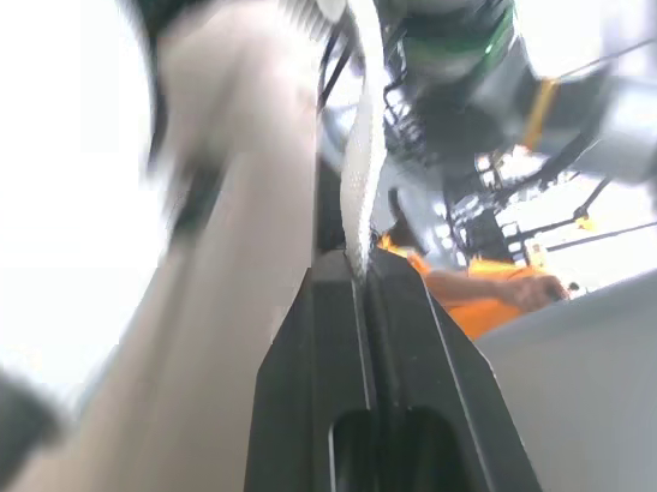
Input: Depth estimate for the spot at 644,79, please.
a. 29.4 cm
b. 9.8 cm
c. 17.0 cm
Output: a. 29.4 cm
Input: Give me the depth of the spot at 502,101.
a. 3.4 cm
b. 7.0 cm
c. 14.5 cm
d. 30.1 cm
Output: d. 30.1 cm
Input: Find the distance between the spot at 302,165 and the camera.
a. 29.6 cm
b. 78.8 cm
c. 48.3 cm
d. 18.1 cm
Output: a. 29.6 cm
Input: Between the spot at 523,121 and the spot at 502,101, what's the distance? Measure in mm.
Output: 20 mm
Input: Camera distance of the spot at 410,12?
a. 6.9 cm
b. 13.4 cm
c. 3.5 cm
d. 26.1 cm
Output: d. 26.1 cm
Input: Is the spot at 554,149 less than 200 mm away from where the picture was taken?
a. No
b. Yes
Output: a. No
